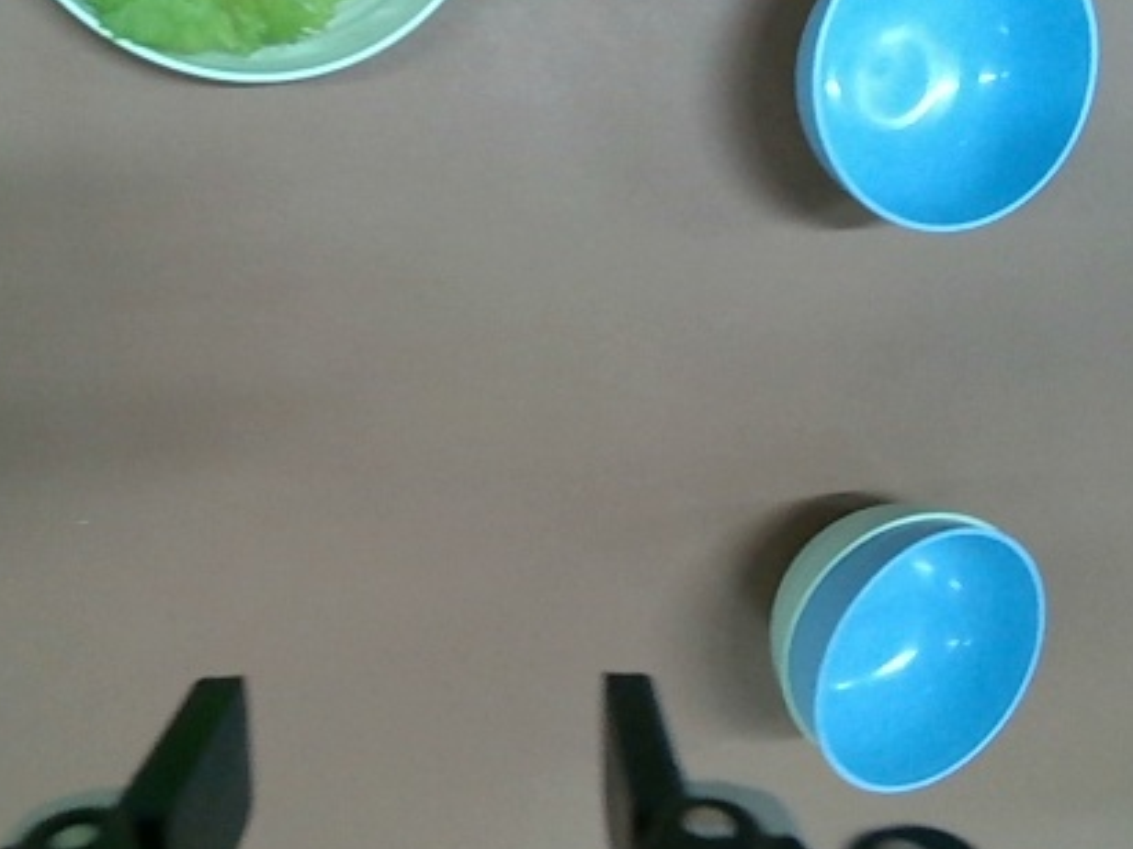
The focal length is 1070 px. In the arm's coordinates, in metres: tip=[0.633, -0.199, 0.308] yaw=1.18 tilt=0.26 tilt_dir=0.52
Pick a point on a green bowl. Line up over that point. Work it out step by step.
Green bowl: at (784, 629)
Spot straight below the gripper: (319, 297)
Error right in the image: about 0.206 m
Error up in the image: about -0.167 m
Image right, in the arm's axes = (cos(yaw), sin(yaw)) = (cos(1.18), sin(1.18)) = (0.381, 0.925)
Image up, in the arm's axes = (-sin(yaw), cos(yaw)) = (-0.925, 0.381)
Move = error right * image right + error up * image up = 0.206 * (0.381, 0.925) + (-0.167) * (-0.925, 0.381) = (0.233, 0.127) m
Target = tip + move = (0.633, -0.199) + (0.233, 0.127) = (0.866, -0.072) m
Distance to move = sqrt(0.233^2 + 0.127^2) = 0.265 m
Lined up already (within 0.02 m)? 0.265 >= 0.02, so no
